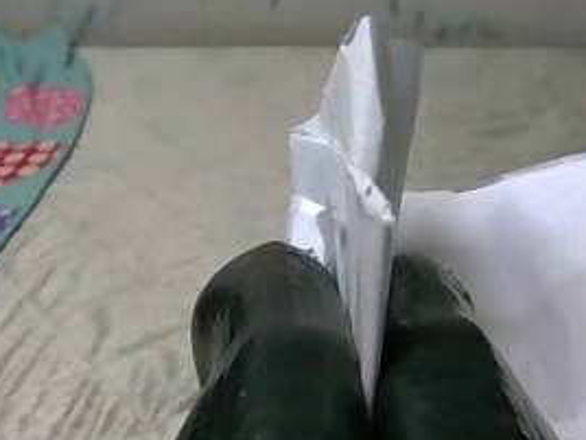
> dist the point at (108, 432) to the point at (221, 220)? In cm, please.
32.9 cm
> dist the point at (84, 412) to the point at (541, 82)? In cm, please.
82.6 cm
> dist the point at (121, 355) to the point at (532, 66)? In cm, please.
80.3 cm
